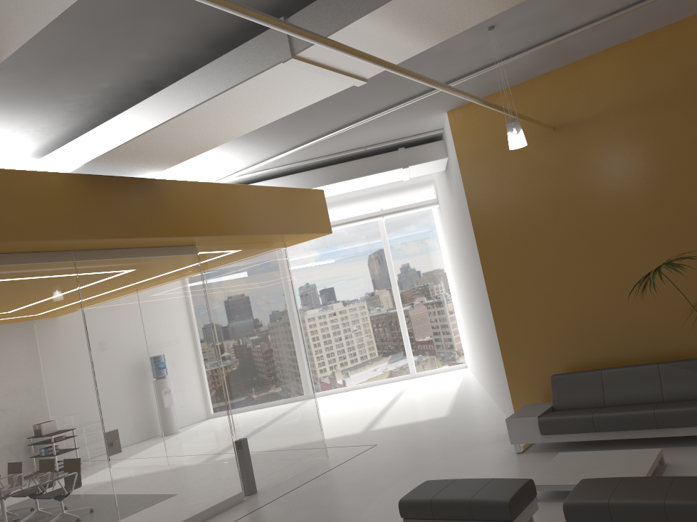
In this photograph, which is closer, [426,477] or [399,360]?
[426,477]

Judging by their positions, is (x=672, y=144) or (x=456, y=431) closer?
(x=672, y=144)

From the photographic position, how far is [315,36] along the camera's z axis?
3996 millimetres

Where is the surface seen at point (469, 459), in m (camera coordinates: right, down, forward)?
(1.47, 2.41, 7.65)

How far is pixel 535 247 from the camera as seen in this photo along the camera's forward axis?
8214 millimetres

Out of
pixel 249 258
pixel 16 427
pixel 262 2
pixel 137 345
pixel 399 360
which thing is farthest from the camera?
pixel 399 360

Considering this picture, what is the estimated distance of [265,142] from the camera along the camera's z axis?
8506 mm

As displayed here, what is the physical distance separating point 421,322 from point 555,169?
914 cm

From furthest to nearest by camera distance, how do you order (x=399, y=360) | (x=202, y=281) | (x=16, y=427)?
(x=399, y=360) → (x=202, y=281) → (x=16, y=427)

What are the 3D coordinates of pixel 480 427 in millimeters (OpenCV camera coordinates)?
(1925, 2441, 9217)

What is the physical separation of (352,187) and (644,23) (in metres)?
5.13

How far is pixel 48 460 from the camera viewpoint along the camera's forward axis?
610 centimetres

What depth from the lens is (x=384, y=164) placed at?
10.1 meters

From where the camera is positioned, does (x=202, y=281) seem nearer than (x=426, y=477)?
No

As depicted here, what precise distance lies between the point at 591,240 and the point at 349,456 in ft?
14.7

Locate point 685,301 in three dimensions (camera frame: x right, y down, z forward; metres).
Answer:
(3.87, 0.47, 7.24)

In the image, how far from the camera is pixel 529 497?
16.4 ft

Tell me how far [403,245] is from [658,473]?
448 inches

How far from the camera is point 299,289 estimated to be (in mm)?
17072

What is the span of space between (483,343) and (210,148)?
6.06 metres

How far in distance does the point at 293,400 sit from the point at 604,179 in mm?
5073

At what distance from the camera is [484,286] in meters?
8.83

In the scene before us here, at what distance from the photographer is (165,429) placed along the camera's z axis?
7220mm
